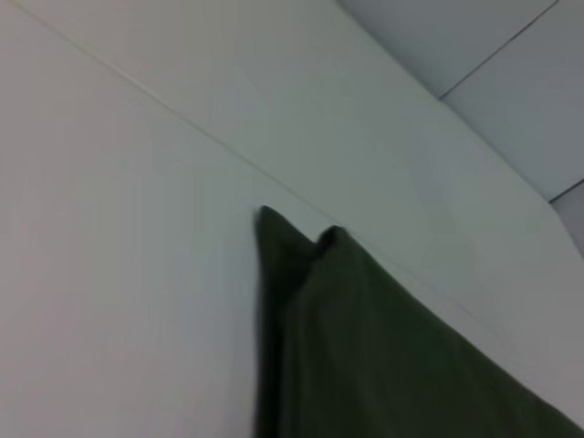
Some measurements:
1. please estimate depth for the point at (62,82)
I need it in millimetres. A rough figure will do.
About 287 millimetres.
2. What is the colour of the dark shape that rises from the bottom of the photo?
Very dark green or black
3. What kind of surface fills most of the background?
A plain, pale grey surface
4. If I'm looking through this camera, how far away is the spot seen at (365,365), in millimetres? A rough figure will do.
That's 324 millimetres.
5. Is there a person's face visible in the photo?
No, no face is visible in the photo.
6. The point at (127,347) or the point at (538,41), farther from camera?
It's the point at (538,41).
